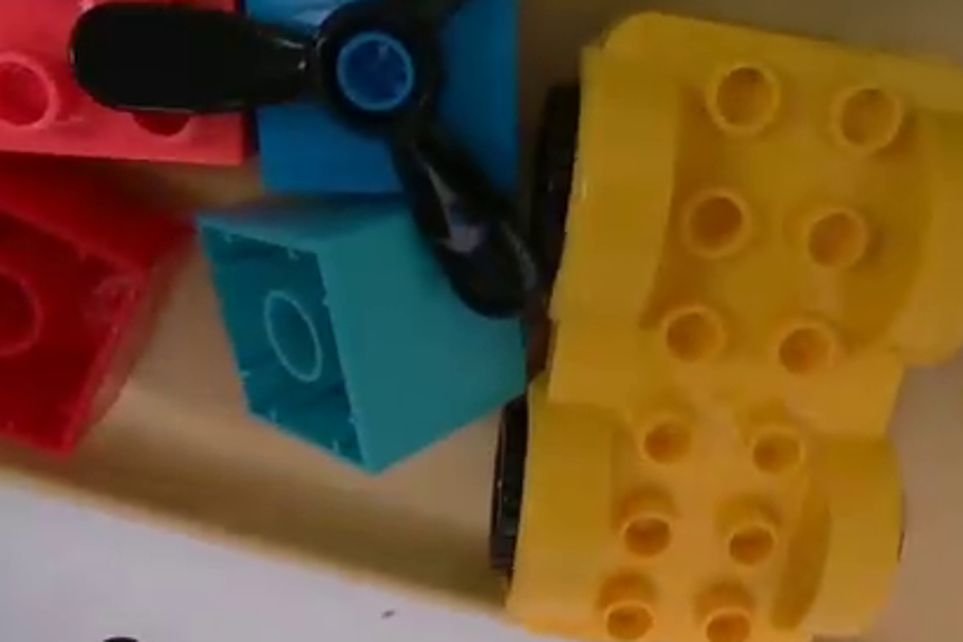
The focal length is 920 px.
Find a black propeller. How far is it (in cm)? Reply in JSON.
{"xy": [141, 57], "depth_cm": 10.4}
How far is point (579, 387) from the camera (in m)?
0.13
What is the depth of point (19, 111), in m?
0.11
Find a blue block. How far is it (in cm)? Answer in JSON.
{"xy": [359, 354], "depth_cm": 11.5}
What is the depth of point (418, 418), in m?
0.12
